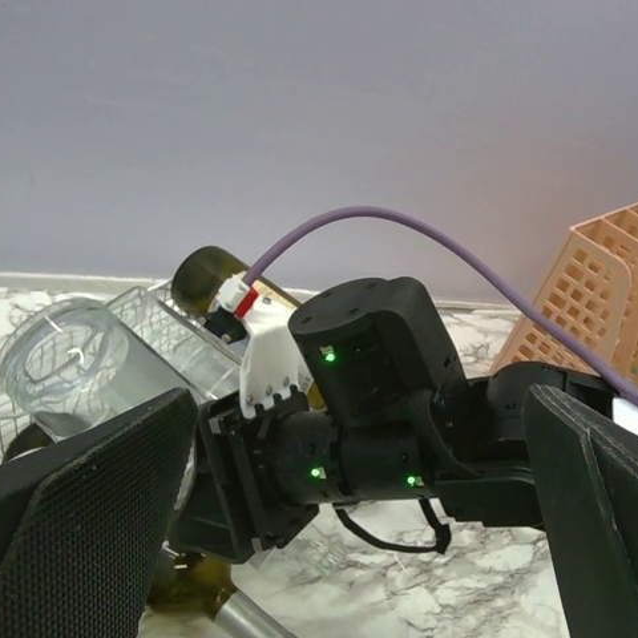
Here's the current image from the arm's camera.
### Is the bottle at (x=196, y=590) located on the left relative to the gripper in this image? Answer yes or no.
yes

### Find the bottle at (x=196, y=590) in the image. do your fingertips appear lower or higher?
higher

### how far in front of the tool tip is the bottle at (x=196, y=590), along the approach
~47 millimeters

